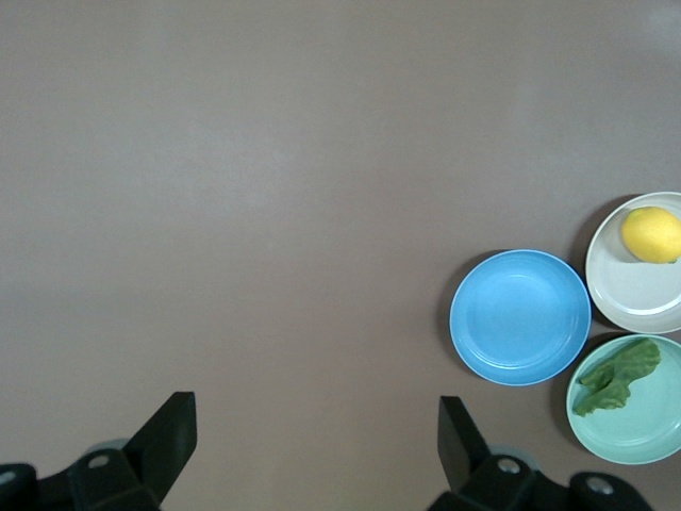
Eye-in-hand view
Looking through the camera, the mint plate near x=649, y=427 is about 616 mm away.
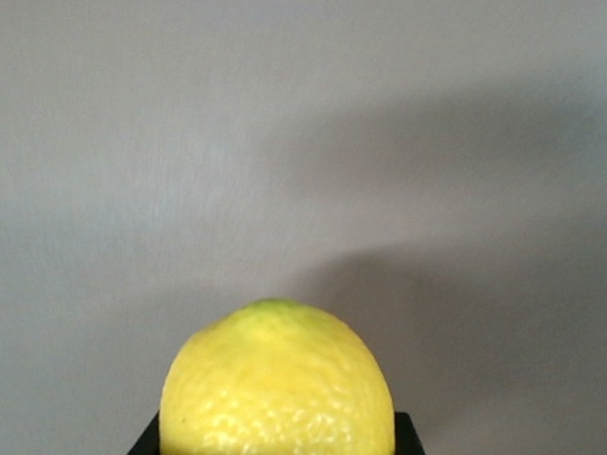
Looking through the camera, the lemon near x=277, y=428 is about 110 mm away.
